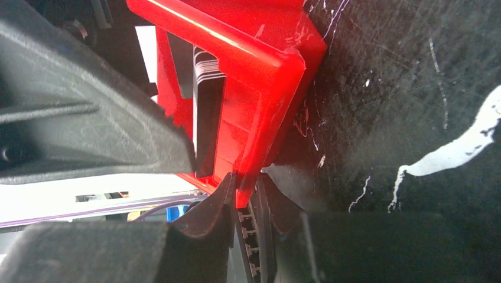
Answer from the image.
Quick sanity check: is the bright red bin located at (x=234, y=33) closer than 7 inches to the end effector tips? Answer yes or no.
Yes.
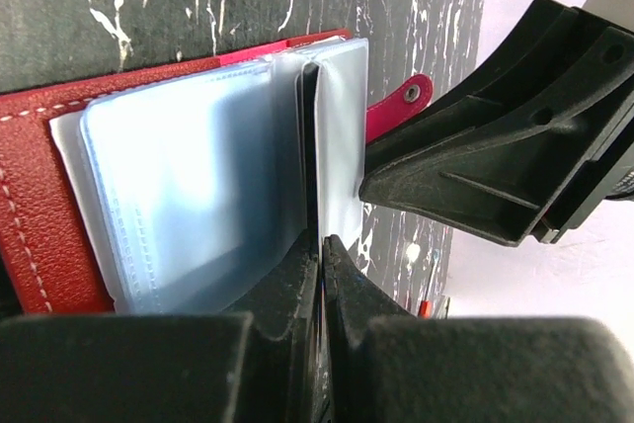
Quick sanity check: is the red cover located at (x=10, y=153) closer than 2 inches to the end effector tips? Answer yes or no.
No.
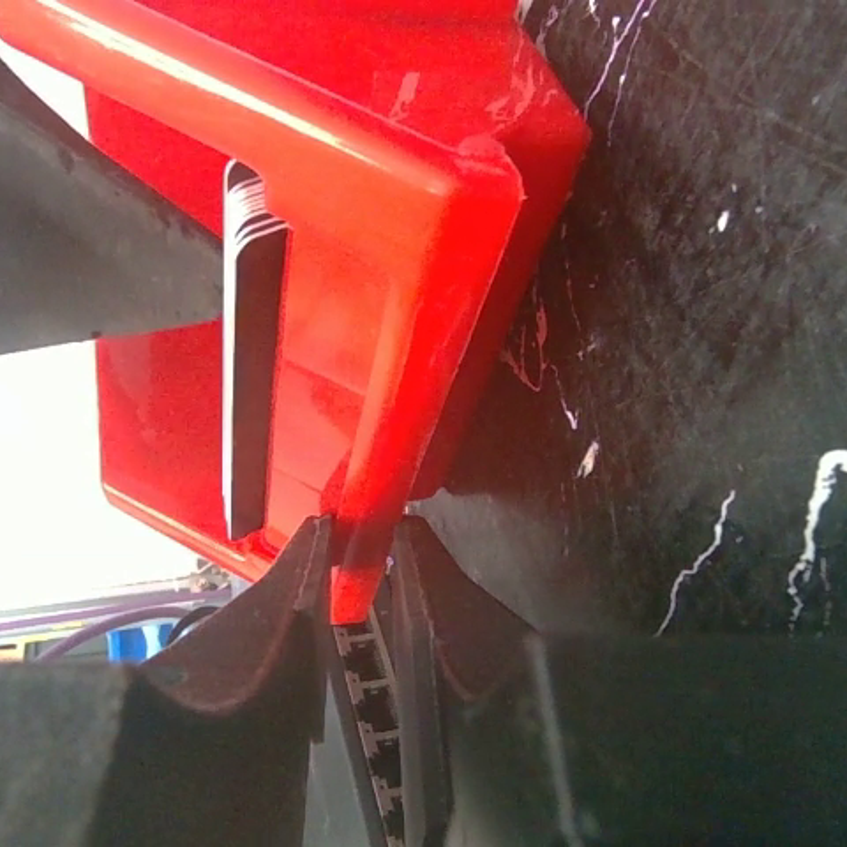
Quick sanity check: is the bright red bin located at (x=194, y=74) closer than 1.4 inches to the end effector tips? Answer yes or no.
No.
